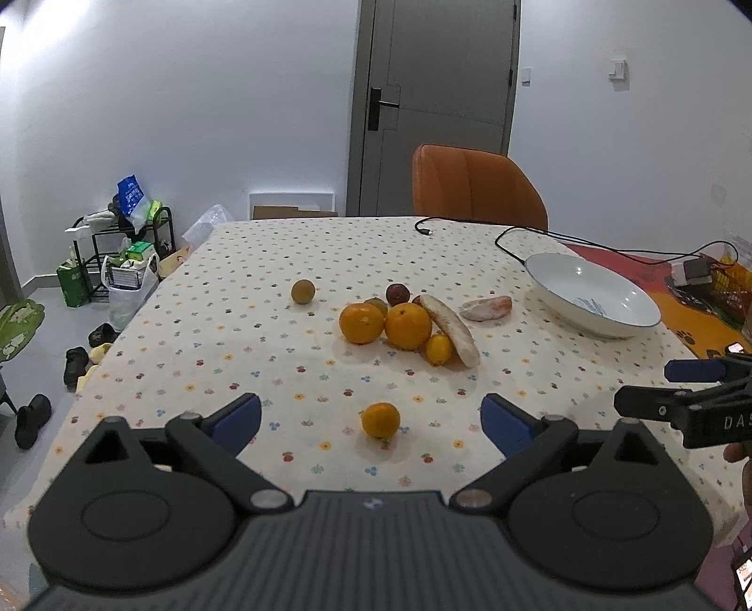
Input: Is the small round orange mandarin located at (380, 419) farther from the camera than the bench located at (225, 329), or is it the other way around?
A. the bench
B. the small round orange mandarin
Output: A.
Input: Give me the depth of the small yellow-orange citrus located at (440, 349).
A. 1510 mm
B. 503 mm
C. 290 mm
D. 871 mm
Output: C.
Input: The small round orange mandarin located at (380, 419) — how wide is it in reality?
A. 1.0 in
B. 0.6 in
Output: A.
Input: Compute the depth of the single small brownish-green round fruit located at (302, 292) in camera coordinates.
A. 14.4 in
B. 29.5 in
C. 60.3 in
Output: A.
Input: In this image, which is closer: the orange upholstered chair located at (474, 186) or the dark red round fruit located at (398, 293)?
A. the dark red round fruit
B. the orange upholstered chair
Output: A.
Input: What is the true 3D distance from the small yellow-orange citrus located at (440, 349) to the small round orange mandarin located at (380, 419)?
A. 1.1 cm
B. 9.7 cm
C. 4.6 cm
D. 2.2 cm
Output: B.
